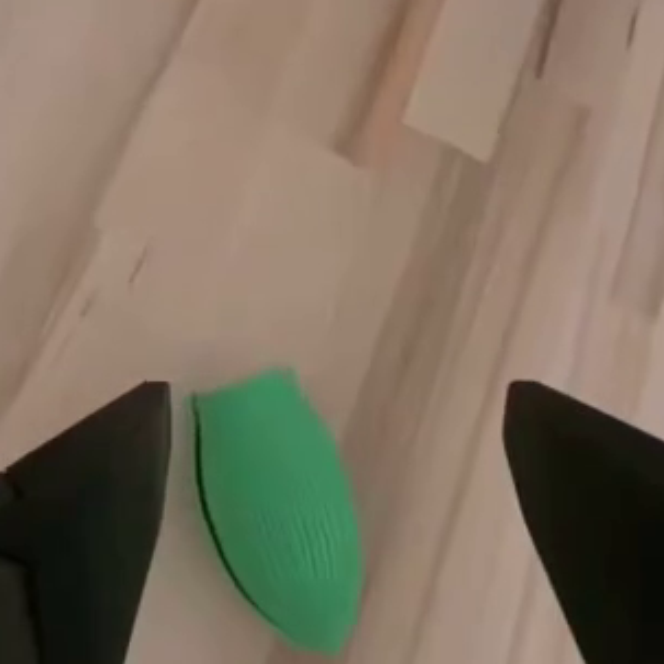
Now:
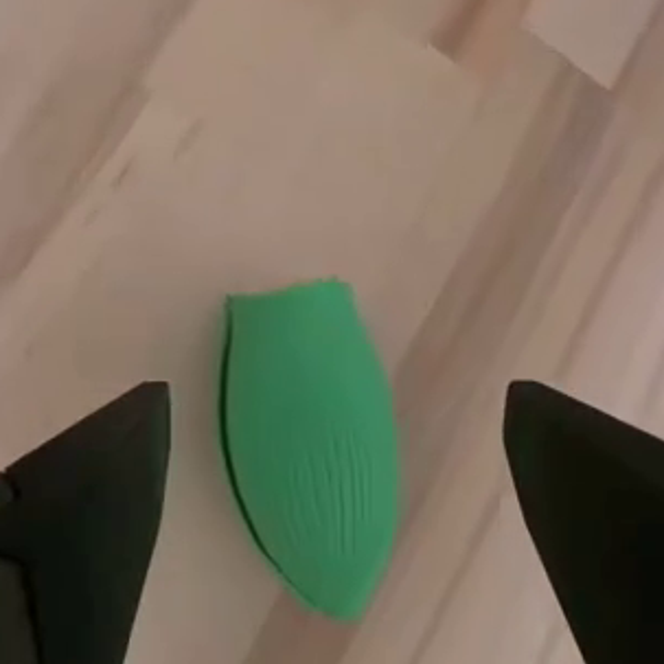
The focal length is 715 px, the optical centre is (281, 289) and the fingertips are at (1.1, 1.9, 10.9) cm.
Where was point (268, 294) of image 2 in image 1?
[225, 389]
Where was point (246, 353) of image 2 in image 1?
[214, 442]
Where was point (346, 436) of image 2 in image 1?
[307, 499]
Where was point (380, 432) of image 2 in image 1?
[335, 492]
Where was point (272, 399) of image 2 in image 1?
[242, 478]
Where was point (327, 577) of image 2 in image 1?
[310, 621]
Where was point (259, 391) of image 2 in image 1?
[230, 472]
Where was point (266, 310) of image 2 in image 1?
[225, 402]
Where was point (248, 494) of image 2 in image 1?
[234, 560]
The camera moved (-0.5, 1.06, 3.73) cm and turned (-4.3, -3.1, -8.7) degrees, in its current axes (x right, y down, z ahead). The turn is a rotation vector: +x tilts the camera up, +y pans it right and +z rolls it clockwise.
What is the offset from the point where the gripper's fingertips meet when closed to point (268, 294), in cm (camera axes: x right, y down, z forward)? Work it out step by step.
Same point in image 1: (225, 389)
Lens distortion: small
With the camera's turn undone = (225, 389) rotated by (4.3, 3.1, 8.7) degrees = (254, 328)
Shift in y = 328 − 294 = 34 px
Pixels from centre = 328 − 289 = 39 px
Depth = (focal length × move down − pixels from centre × move ahead) ÷ shift = (715 × 1.06 − 39 × 3.73) ÷ 34 = (757.9 − 145.47) ÷ 34 = 612.43 ÷ 34 = 18.0 cm
Right of the camera = (x − centre x) × depth ÷ focal length = (268 − 281) × 18.0 ÷ 715 = -0.3 cm
Down from the camera = (y − centre y) × depth ÷ focal length = (294 − 289) × 18.0 ÷ 715 = 0.1 cm
Offset = (right, down, depth) − fingertips = (-0.3, 0.1, 18.0) − (1.1, 1.9, 10.9) = (-1.4, -1.8, 7.1) cm
Would the fingertips close on that exact spot? no
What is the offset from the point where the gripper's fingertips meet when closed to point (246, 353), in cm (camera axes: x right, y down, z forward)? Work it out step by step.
Same point in image 1: (214, 442)
Lens distortion: small
With the camera's turn undone = (214, 442) rotated by (4.3, 3.1, 8.7) degrees = (235, 378)
Shift in y = 378 − 353 = 25 px
Pixels from centre = 378 − 289 = 89 px
Depth = (focal length × move down − pixels from centre × move ahead) ÷ shift = (715 × 1.06 − 89 × 3.73) ÷ 25 = (757.9 − 331.97) ÷ 25 = 425.93 ÷ 25 = 17.0 cm
Right of the camera = (x − centre x) × depth ÷ focal length = (246 − 281) × 17.0 ÷ 715 = -0.8 cm
Down from the camera = (y − centre y) × depth ÷ focal length = (353 − 289) × 17.0 ÷ 715 = 1.5 cm
Offset = (right, down, depth) − fingertips = (-0.8, 1.5, 17.0) − (1.1, 1.9, 10.9) = (-1.9, -0.4, 6.1) cm
Would the fingertips close on that exact spot? no
